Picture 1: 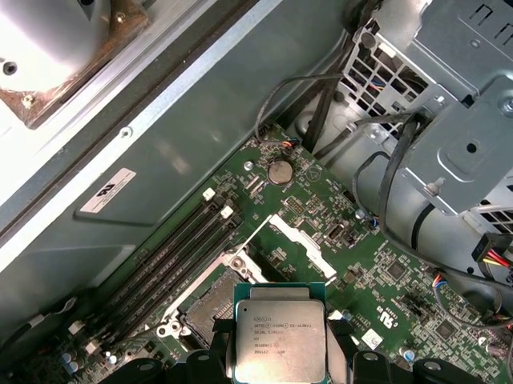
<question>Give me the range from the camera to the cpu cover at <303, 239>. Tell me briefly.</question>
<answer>26 cm.</answer>
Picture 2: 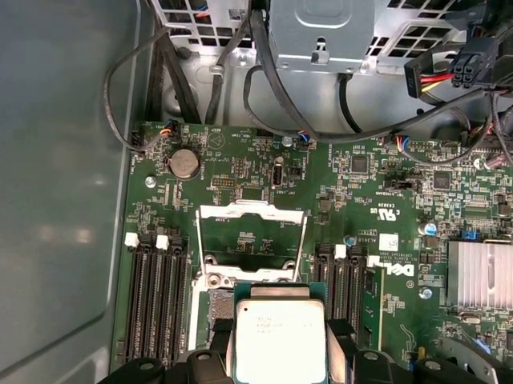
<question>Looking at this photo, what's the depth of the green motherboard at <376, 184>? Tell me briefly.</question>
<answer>Somewhere near 22 cm.</answer>
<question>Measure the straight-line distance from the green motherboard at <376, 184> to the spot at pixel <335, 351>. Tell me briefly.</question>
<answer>I get 13 cm.</answer>
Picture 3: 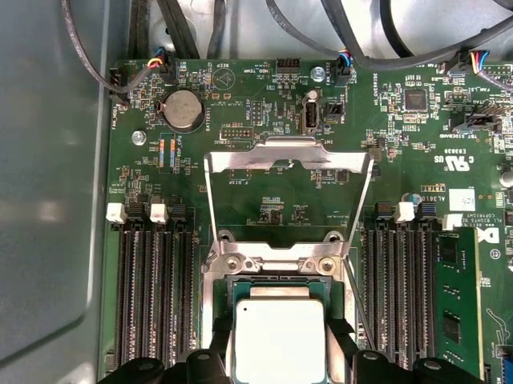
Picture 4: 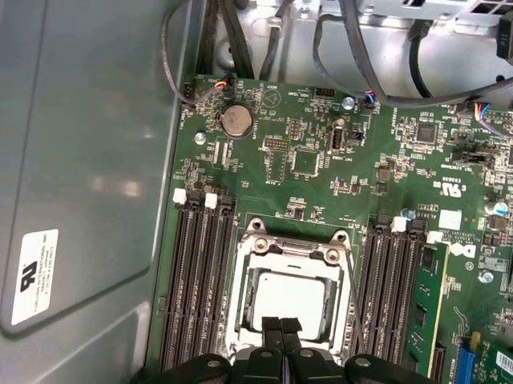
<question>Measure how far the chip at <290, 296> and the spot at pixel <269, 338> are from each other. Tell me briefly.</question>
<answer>I get 8 cm.</answer>
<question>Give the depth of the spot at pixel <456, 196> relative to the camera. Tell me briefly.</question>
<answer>It's roughly 20 cm from the lens.</answer>
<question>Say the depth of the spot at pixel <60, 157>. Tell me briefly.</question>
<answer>Roughly 11 cm from the viewpoint.</answer>
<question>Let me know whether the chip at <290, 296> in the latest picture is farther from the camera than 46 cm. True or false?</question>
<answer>false</answer>
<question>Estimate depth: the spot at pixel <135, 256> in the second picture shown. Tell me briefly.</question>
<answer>About 21 cm from the camera.</answer>
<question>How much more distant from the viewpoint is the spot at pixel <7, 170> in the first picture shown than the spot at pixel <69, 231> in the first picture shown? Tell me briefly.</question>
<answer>The spot at pixel <7, 170> in the first picture shown is farther by 14 cm.</answer>
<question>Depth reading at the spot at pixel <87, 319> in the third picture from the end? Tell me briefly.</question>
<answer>It's 19 cm away.</answer>
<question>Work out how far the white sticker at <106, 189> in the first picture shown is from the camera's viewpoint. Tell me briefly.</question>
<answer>16 cm or so.</answer>
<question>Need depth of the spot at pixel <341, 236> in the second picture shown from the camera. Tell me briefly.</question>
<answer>22 cm, roughly.</answer>
